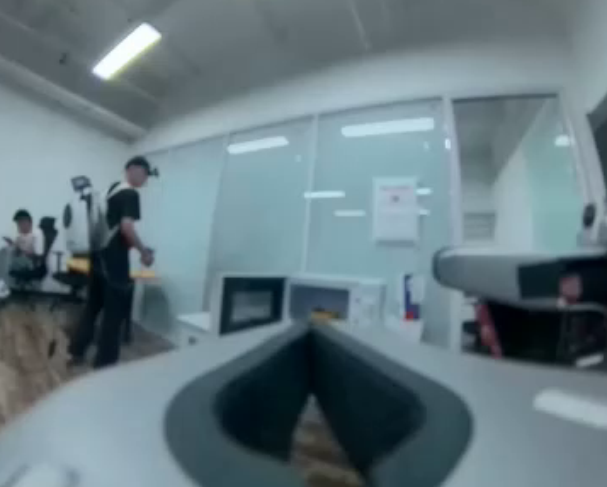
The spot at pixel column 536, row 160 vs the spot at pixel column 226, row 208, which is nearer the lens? the spot at pixel column 536, row 160
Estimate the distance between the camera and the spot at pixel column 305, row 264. 1.95 metres
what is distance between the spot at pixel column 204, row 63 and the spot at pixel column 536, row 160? 3.81 metres
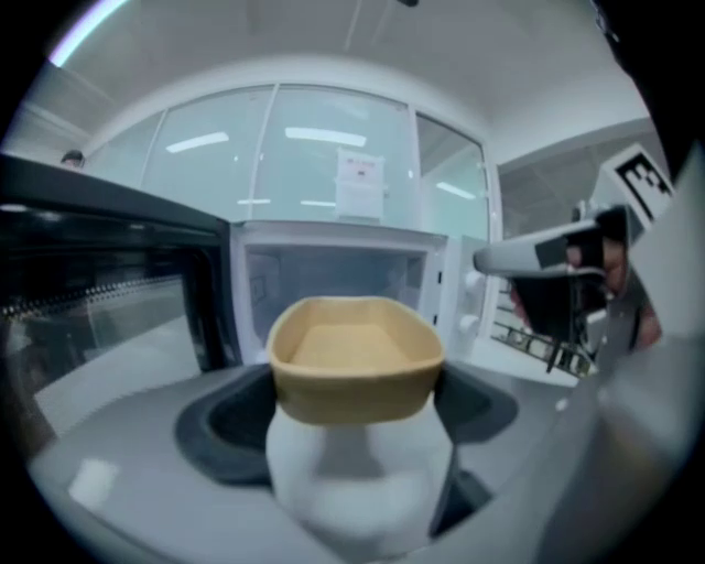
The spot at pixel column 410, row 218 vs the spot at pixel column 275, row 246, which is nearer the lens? the spot at pixel column 275, row 246
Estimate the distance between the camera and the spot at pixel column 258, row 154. 0.80 metres
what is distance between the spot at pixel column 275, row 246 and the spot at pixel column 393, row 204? 1.02 metres
